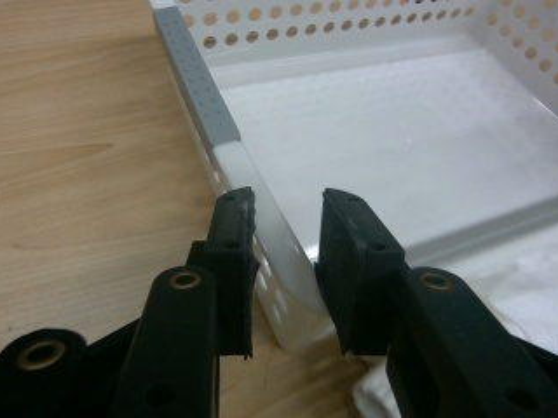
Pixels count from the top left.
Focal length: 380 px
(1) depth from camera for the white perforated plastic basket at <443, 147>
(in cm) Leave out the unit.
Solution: 25.9
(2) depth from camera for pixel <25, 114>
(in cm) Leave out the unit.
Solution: 21.7
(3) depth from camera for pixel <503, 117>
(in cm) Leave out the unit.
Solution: 28.6
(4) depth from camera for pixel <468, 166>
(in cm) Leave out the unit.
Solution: 25.3
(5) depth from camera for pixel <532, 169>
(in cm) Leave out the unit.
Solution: 26.2
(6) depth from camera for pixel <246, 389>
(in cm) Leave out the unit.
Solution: 15.9
